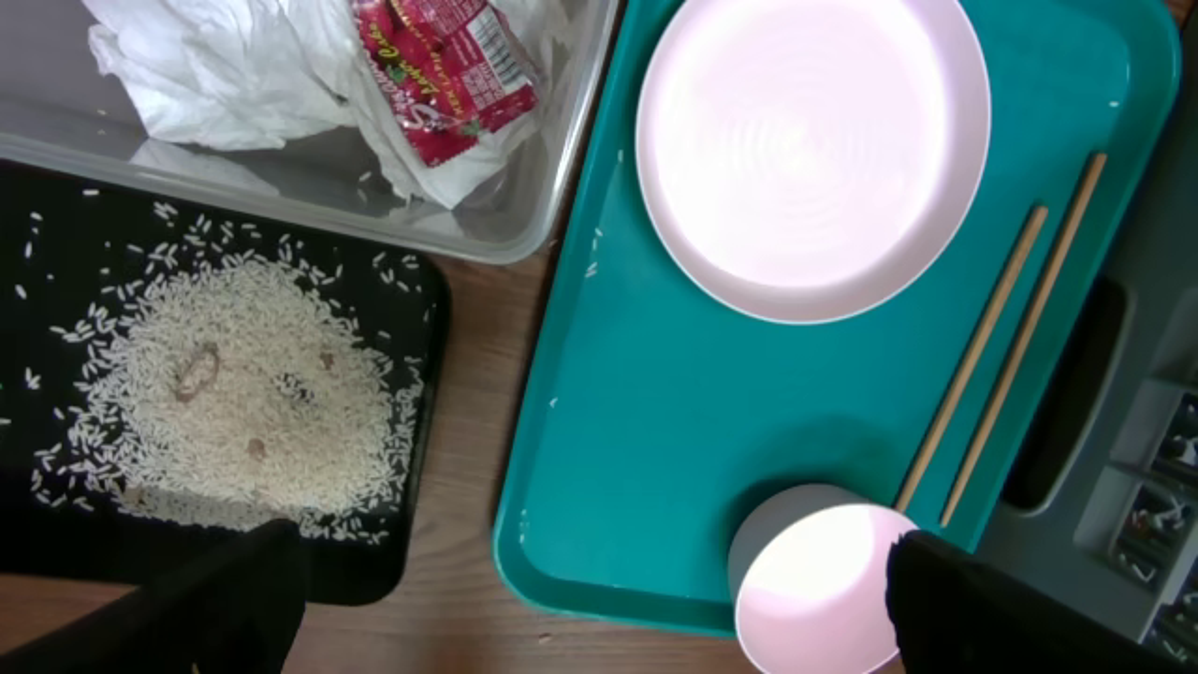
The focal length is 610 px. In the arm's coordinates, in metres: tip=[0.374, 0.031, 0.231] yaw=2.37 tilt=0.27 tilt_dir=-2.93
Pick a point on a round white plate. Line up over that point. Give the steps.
Round white plate: pixel (813, 115)
Spot straight below the gripper: (530, 303)
Offset right in the image ≈ 0.149 m
Offset up in the image ≈ 0.099 m
Image right, in the arm's axes = (cos(yaw), sin(yaw)) = (cos(2.37), sin(2.37)) = (-0.717, 0.697)
Image up, in the arm's axes = (-sin(yaw), cos(yaw)) = (-0.697, -0.717)
Move = offset right × image right + offset up × image up = 0.149 × (-0.717, 0.697) + 0.099 × (-0.697, -0.717) = (-0.176, 0.033) m
Target = tip + move = (0.374, 0.031) + (-0.176, 0.033) = (0.198, 0.064) m
Length of the move = √((-0.176)² + 0.033²) = 0.179 m
Lined up before moving (within 0.02 m)? 0.179 ≥ 0.02, so no
